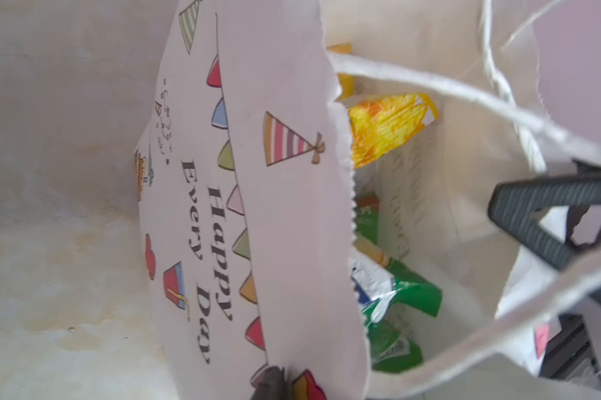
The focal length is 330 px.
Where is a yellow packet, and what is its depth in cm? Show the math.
Position in the image: (386, 120)
Endpoints: (378, 98), (399, 146)
Size in the image = sqrt((399 - 378)^2 + (146 - 98)^2) = 52 px
True size: about 2.5 cm
Depth = focal length * true size / size in the image = 330 * 2.5 / 52 = 15.9 cm
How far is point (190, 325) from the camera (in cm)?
15.8
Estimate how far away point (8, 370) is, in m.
0.226
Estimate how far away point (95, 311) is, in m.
0.256
